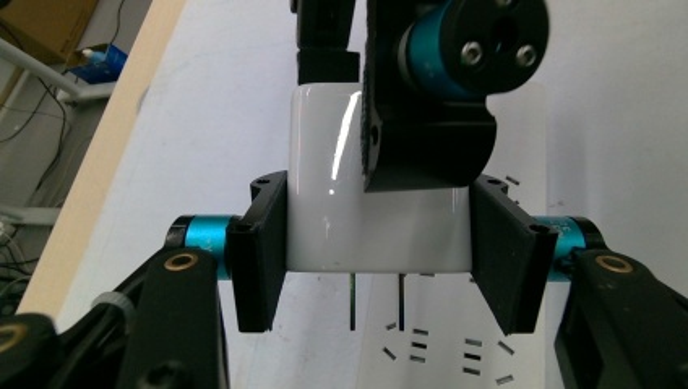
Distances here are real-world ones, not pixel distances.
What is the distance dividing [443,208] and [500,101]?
0.464ft

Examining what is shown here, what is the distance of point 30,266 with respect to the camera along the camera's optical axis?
1447 mm

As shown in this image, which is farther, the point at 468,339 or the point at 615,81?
the point at 615,81

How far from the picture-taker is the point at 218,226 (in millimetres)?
82

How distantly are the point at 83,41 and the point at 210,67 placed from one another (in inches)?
85.58

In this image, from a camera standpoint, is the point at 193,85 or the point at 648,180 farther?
the point at 193,85

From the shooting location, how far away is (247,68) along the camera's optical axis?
0.336 meters

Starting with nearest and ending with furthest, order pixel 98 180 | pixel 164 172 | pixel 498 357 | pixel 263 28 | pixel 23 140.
1. pixel 498 357
2. pixel 164 172
3. pixel 263 28
4. pixel 98 180
5. pixel 23 140

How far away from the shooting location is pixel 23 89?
6.712 feet

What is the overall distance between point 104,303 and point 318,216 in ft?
0.165

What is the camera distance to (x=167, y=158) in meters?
0.329

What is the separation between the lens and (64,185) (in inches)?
62.07

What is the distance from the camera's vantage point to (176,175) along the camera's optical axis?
31.7 cm

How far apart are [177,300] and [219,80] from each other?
12.75 inches

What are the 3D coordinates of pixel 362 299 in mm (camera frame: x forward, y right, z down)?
(222, 13, 67)

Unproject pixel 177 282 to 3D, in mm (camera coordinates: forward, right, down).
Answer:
(64, -30, 16)

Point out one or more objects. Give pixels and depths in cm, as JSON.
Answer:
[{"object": "white USB charger", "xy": [325, 162], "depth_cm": 9.5}, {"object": "white power strip", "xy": [438, 347], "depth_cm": 17.2}]

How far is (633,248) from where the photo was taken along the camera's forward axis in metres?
0.183
